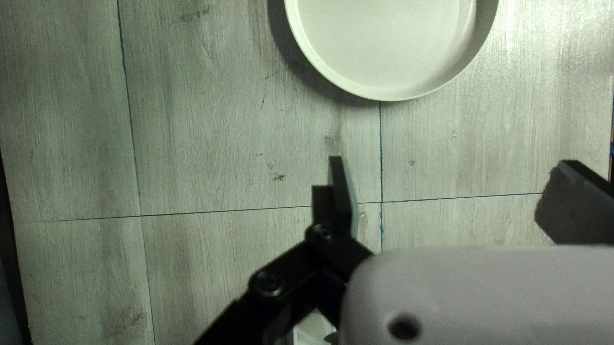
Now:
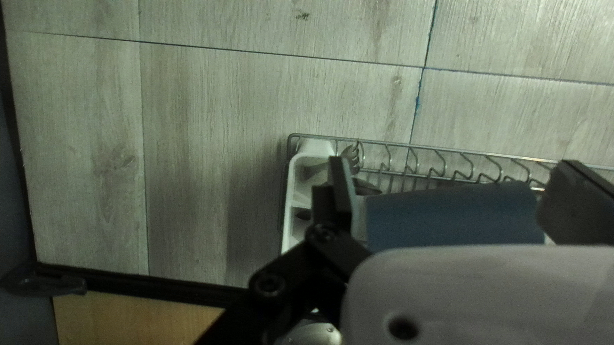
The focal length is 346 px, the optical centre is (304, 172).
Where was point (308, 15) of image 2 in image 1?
[283, 176]
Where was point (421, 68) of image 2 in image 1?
[379, 203]
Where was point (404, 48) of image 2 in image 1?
[363, 190]
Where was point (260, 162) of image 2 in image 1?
hidden
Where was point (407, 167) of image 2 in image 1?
hidden
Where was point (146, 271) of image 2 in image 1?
out of view
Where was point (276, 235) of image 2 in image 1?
out of view
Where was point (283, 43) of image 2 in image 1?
[265, 200]
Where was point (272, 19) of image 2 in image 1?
[254, 183]
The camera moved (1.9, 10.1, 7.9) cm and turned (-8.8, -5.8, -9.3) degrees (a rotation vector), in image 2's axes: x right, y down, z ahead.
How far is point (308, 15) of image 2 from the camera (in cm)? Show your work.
Match in image 1: (283, 176)
Lens distortion: small
Without the rotation = (283, 176) rotated by (8.8, 5.8, 9.3) degrees = (322, 122)
Shift in y = 122 - 15 = 107 px
Pixels from centre = 122 - 172 = -50 px
Depth = (focal length * move down - pixels from centre * move ahead) / shift = (346 * 10.1 - (-50) * 7.9) / 107 = (3494.6 - (-395)) / 107 = 3889.6 / 107 = 36.4 cm
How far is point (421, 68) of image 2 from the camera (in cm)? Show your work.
Match in image 1: (379, 203)
Lens distortion: small
Without the rotation = (379, 203) rotated by (8.8, 5.8, 9.3) degrees = (414, 165)
Shift in y = 165 - 68 = 97 px
Pixels from centre = 165 - 172 = -7 px
Depth = (focal length * move down - pixels from centre * move ahead) / shift = (346 * 10.1 - (-7) * 7.9) / 97 = (3494.6 - (-55.3)) / 97 = 3549.9 / 97 = 36.6 cm
